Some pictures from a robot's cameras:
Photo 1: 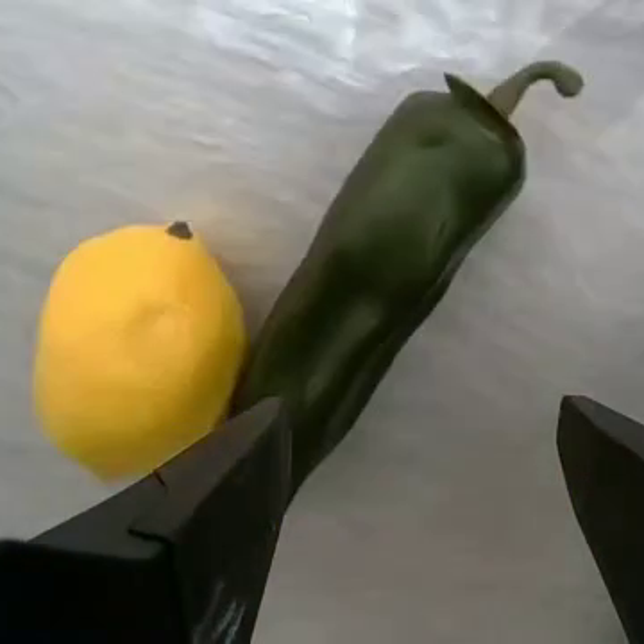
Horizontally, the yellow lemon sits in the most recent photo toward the left.
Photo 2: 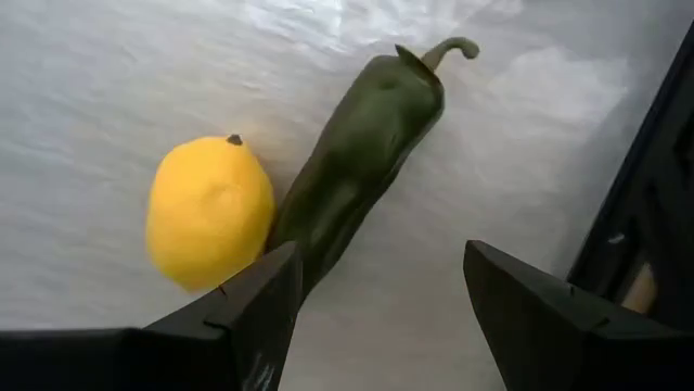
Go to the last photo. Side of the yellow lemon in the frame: left.
